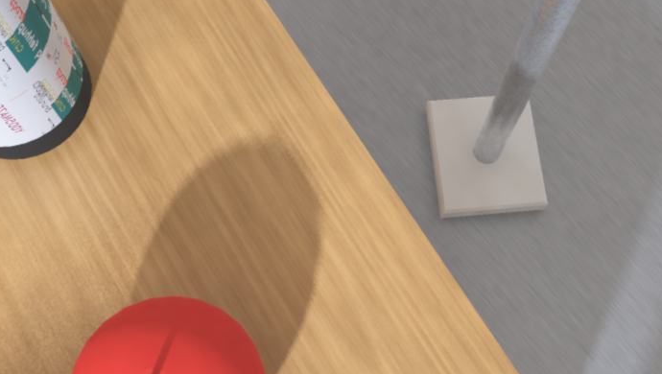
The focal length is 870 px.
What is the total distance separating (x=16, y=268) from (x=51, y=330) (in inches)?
1.18

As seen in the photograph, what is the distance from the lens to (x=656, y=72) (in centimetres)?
67.4

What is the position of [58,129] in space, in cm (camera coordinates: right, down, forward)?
(-11.2, -2.3, 35.9)

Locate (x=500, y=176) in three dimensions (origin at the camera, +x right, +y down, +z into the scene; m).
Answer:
(0.123, -0.007, 0.630)

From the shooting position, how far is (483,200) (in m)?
0.624

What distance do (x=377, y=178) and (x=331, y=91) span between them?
12.30 inches

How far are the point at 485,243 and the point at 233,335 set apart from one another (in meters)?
0.364

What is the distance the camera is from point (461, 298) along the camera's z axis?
34.7 centimetres

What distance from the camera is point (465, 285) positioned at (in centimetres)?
61.9

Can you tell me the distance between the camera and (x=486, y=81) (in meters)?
0.671

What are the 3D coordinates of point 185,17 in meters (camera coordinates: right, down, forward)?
(-0.065, -0.076, 0.389)

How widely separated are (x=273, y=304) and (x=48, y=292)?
0.295 feet

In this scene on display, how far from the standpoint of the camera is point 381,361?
0.339 metres

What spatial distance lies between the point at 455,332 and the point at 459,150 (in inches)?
12.15

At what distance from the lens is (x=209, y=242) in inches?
13.98

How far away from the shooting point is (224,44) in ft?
1.262

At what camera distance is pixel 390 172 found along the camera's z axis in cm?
64.7

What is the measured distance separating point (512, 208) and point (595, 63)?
145 millimetres
